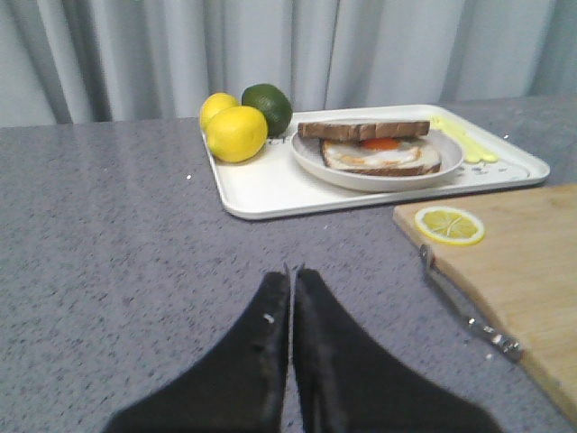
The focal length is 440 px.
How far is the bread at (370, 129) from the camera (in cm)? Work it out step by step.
Physical size: about 15.4 cm
Endpoints: (297, 129), (428, 129)
Size in pixels = 428 - 297 = 131 px
Distance from the camera = focal length * physical size / size in pixels = 440 * 15.4 / 131 = 51.7 cm
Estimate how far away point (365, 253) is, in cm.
38.5
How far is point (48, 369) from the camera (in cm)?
27.6
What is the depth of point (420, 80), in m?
0.778
